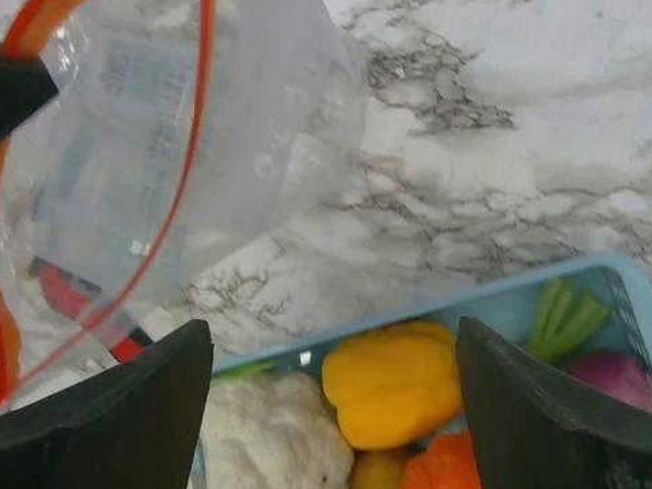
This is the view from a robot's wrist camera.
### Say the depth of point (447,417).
12.3 inches.

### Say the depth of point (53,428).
3.1 inches.

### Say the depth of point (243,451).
11.9 inches.

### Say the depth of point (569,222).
12.9 inches.

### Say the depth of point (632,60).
12.3 inches.

